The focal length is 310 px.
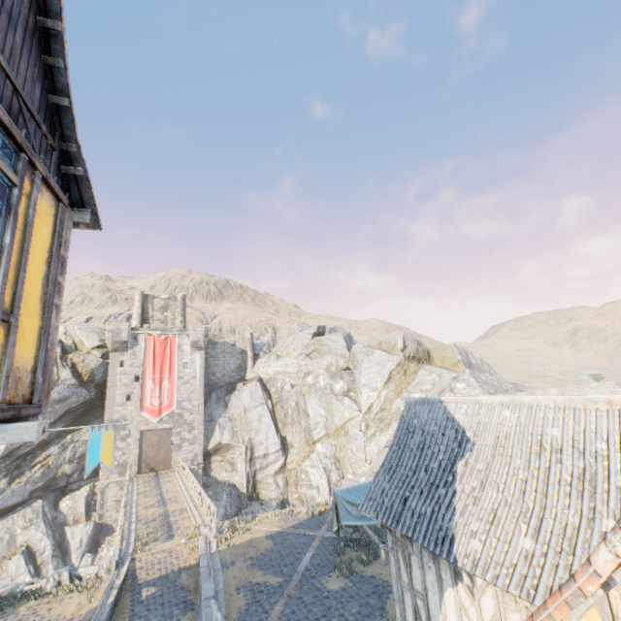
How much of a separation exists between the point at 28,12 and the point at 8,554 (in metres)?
35.5

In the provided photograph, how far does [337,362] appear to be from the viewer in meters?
37.9

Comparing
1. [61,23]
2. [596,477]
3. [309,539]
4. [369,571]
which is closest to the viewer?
[61,23]

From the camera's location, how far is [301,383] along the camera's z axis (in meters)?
37.0

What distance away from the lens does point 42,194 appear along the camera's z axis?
3.93 m

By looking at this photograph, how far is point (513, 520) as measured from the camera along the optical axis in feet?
20.5

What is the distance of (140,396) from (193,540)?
19395 millimetres

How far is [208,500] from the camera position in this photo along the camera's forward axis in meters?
17.4

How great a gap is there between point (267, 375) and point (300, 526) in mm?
23529

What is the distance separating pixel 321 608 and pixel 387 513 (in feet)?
16.4

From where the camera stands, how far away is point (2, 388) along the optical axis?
3143 millimetres

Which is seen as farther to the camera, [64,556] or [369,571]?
[64,556]

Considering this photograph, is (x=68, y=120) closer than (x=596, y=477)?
Yes

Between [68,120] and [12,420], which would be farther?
[68,120]

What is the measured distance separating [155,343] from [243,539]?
76.3ft

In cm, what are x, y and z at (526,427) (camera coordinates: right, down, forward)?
(500, 271, 720)

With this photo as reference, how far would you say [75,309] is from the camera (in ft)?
251

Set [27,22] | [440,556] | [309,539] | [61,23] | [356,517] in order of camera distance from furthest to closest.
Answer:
[309,539] → [356,517] → [440,556] → [61,23] → [27,22]

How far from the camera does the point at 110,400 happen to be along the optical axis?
3009cm

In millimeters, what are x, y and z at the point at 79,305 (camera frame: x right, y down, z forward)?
(-58088, -1340, 77938)

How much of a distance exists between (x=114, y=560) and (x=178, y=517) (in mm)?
5187

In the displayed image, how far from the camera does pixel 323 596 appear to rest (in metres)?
10.8

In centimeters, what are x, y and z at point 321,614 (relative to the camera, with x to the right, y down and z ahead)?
(36, 971, 991)
